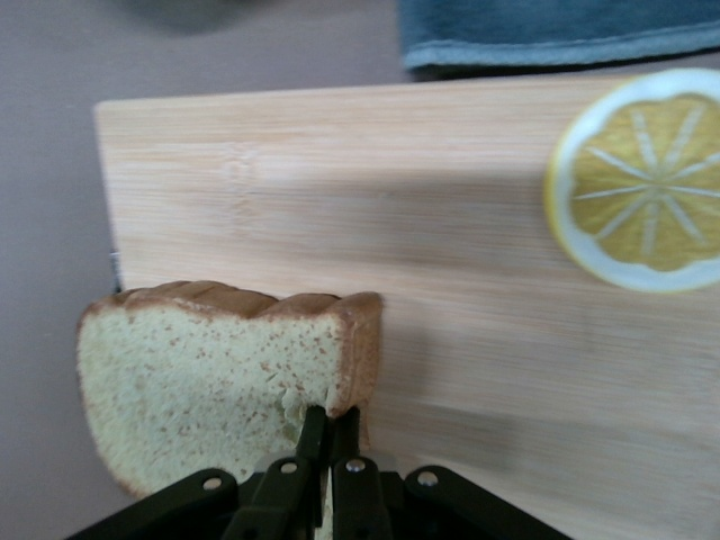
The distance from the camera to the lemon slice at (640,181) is 11.8 centimeters.
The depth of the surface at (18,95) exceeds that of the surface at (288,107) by 5.4 centimeters.
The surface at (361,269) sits 15.6 centimeters from the camera.
